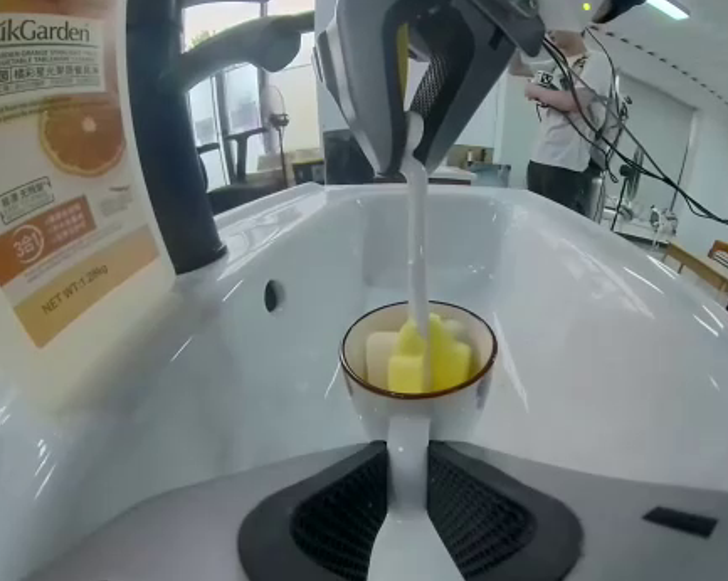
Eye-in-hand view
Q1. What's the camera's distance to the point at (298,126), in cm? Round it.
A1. Around 326 cm

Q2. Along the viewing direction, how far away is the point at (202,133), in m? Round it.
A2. Around 3.65 m

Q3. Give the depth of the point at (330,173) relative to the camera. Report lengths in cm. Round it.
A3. Around 284 cm

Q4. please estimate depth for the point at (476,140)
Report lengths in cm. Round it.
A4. Around 285 cm

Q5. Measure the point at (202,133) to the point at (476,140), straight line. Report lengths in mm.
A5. Around 4200 mm

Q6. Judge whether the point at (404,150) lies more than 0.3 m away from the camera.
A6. No

